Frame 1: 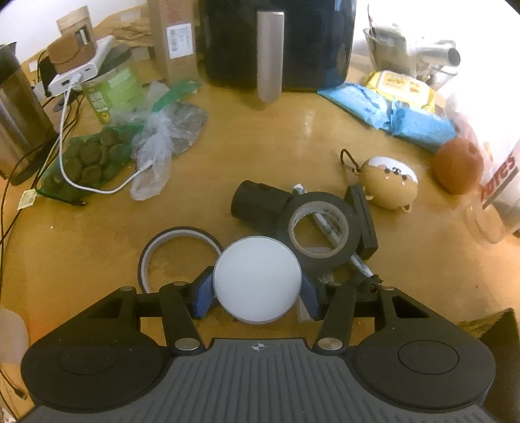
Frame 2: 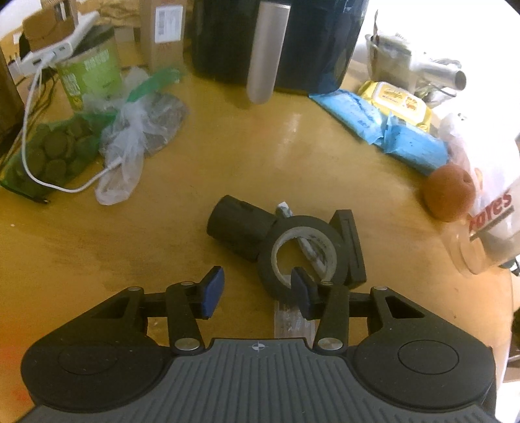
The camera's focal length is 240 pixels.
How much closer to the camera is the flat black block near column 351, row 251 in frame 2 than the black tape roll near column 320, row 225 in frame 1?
35 millimeters
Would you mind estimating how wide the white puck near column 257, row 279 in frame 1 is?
50 millimeters
